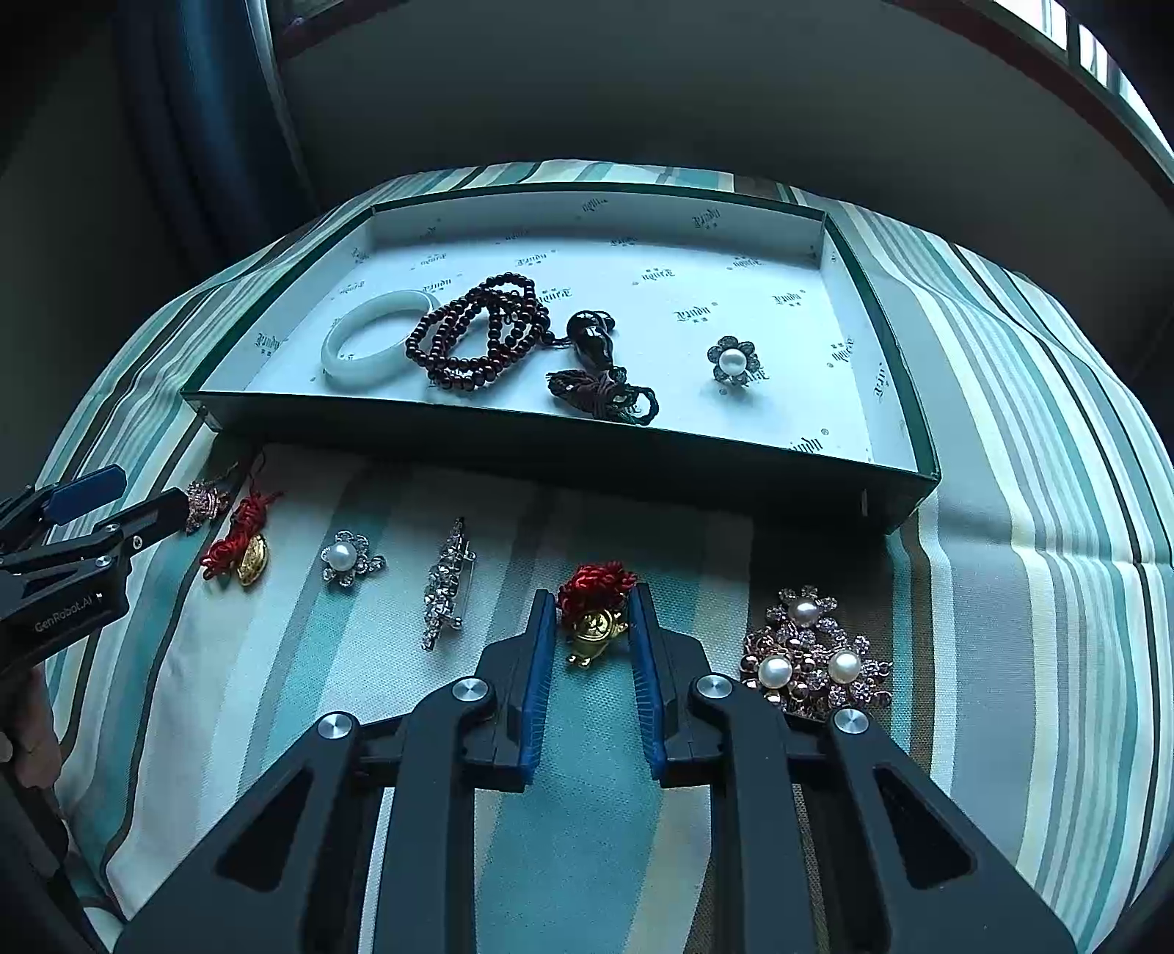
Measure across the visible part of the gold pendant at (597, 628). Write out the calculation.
Physical span ≈ 1.9 cm
Edges: (567, 658), (616, 611)
Apparent span = √((616 − 567)² + (658 − 611)²) = 68 px
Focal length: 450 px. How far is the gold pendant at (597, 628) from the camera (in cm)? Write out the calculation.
Distance from the camera = focal length × physical span ÷ apparent span = 450 × 1.9 ÷ 68 = 12.6 cm
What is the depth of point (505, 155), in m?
0.611
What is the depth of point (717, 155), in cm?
54.1
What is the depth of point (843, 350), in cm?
18.7
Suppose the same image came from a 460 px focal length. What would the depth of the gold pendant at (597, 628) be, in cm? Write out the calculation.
Distance from the camera = focal length × physical span ÷ apparent span = 460 × 1.9 ÷ 68 = 12.9 cm
